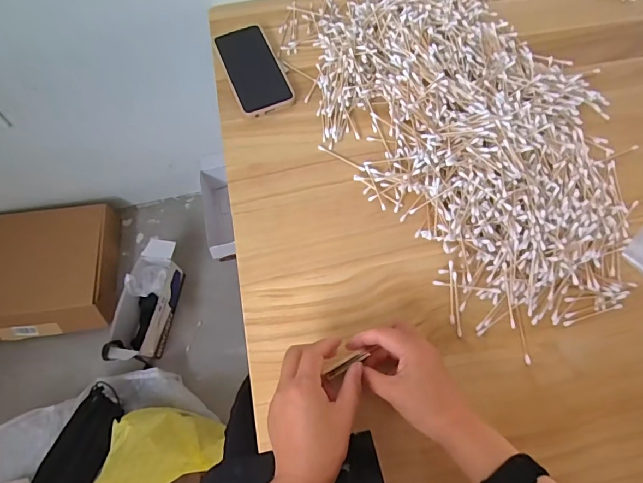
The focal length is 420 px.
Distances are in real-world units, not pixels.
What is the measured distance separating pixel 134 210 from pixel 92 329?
33.1cm

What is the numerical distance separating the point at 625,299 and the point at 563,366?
11.2 centimetres

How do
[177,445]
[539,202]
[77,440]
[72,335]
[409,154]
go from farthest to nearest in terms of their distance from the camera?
1. [72,335]
2. [77,440]
3. [177,445]
4. [409,154]
5. [539,202]

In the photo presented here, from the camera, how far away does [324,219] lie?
52.7 centimetres

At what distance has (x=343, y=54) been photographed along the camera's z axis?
0.591m

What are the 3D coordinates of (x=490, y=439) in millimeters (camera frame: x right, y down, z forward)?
(136, 159, 337)

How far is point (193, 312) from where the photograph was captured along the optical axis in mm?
1028

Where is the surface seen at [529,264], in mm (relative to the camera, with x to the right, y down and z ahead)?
(234, 26, 471)

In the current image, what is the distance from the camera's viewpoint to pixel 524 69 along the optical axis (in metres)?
0.607

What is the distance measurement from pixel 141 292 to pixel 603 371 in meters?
0.898

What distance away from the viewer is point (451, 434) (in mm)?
342

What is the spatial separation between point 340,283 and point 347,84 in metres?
0.284

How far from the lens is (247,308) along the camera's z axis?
0.476m

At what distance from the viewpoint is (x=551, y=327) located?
458 millimetres

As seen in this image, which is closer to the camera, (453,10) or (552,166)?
(552,166)

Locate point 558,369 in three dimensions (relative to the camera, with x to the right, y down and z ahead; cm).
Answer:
(24.9, 13.4, 44.0)

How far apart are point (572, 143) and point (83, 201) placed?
123.3 centimetres

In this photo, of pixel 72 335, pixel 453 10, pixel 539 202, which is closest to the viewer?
pixel 539 202

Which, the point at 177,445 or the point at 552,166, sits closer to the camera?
the point at 552,166

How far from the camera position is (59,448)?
85.4 cm

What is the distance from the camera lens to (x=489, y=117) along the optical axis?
0.528 meters

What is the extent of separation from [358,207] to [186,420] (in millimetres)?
552

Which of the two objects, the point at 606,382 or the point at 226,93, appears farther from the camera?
the point at 226,93
